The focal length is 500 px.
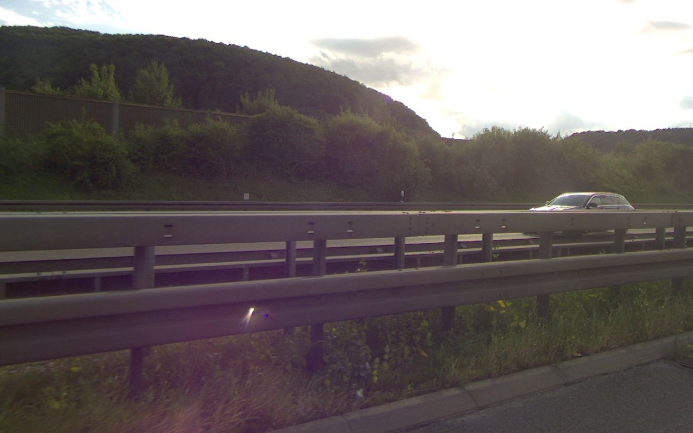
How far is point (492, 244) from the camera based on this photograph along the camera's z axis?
6.52 m

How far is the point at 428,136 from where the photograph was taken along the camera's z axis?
33785mm

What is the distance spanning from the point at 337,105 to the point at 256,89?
26.5ft

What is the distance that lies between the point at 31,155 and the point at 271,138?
1129 cm

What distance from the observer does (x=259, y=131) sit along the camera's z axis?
26.8 meters

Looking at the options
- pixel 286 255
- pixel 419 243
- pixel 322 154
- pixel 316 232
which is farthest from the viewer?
pixel 322 154

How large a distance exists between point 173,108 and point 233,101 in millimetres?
6660

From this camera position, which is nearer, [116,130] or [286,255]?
[286,255]

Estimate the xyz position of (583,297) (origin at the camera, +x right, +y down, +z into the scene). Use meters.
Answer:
(2.68, 0.88, 5.77)

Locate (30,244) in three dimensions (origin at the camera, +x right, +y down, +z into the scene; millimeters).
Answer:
(-1745, 147, 2730)

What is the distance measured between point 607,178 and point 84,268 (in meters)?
49.2

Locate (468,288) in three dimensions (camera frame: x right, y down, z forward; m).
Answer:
(1.01, 0.57, 4.20)

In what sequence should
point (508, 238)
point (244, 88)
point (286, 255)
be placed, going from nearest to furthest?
point (286, 255)
point (508, 238)
point (244, 88)

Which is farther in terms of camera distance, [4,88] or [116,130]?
[116,130]

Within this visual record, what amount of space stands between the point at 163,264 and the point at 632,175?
2101 inches

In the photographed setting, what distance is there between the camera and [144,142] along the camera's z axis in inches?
932

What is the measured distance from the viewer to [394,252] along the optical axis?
18.2 ft

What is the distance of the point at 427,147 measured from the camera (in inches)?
1317

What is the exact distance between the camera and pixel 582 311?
5.32 meters

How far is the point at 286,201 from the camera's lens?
22495mm

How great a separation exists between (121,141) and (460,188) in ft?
69.0

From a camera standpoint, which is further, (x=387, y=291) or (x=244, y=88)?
(x=244, y=88)

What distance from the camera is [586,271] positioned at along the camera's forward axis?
5.10m
